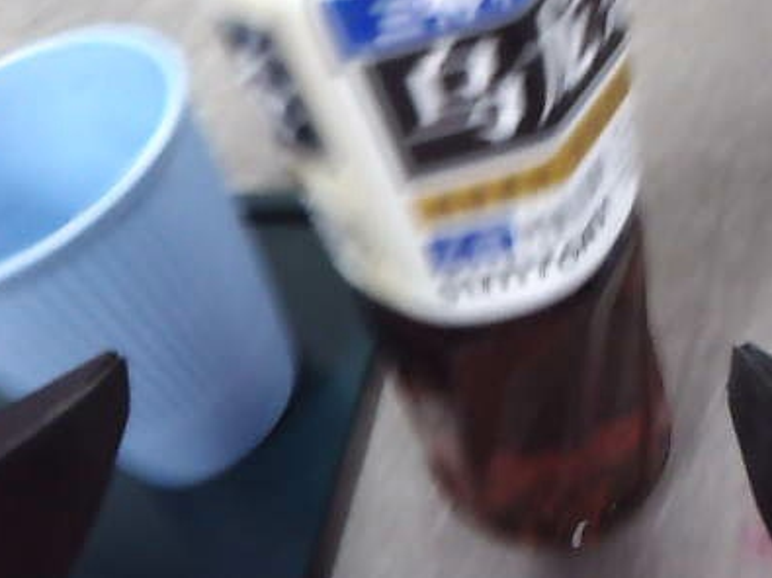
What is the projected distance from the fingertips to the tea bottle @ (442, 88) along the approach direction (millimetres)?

13 mm.

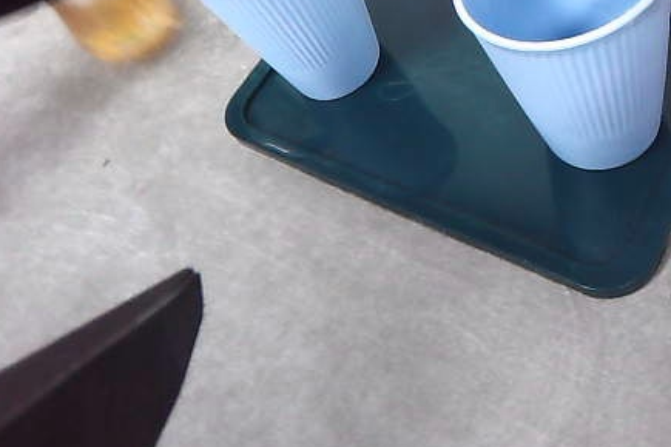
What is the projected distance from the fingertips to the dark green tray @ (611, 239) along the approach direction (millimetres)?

163 mm.

